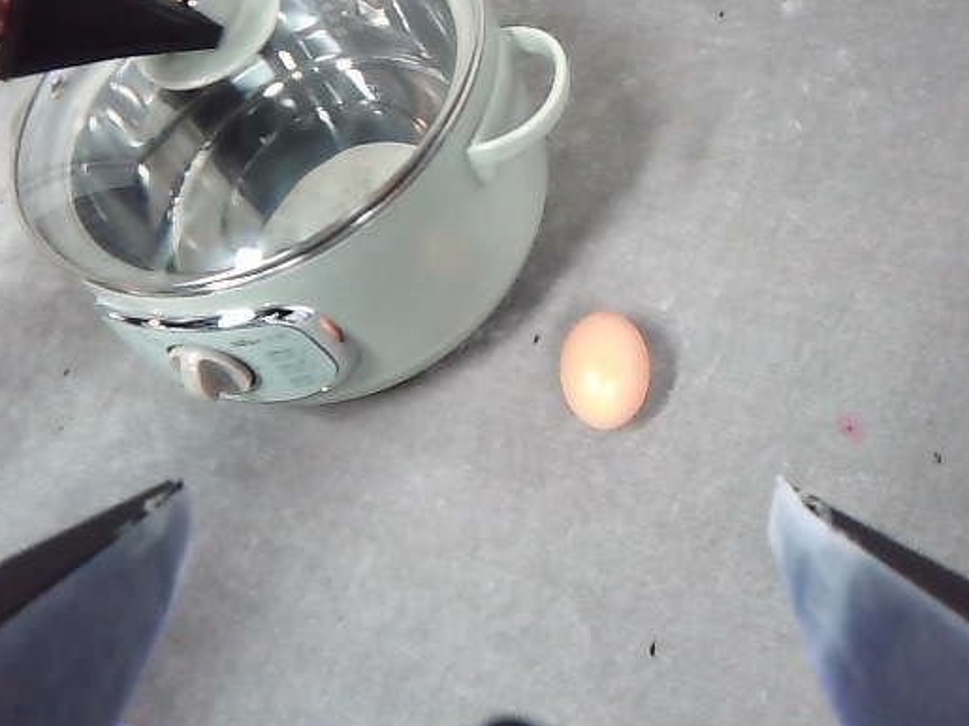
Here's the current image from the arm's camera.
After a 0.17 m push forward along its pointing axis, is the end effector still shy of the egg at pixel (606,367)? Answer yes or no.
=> Yes.
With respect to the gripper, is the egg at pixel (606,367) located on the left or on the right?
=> Right.
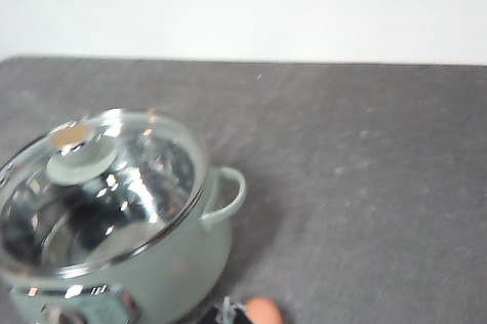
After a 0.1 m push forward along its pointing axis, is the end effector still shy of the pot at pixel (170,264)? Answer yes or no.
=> Yes.
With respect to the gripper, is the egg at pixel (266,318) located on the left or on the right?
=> Right.
